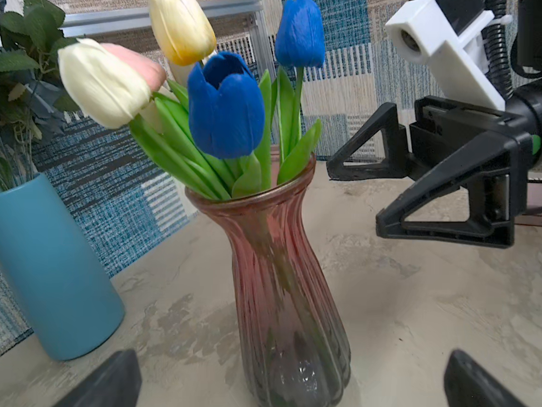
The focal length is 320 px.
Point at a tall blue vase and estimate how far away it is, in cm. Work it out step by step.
Location: (48, 269)
Opposite edges: (7, 191), (95, 348)
Span in the image = √((95 − 7)² + (348 − 191)²) = 180 px
Real span ≈ 21.0 cm
Distance = focal length × real span ÷ span in the image = 320 × 21.0 ÷ 180 = 37.3 cm
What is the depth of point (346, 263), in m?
0.464
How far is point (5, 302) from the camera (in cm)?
48.4
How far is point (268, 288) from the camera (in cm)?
24.2
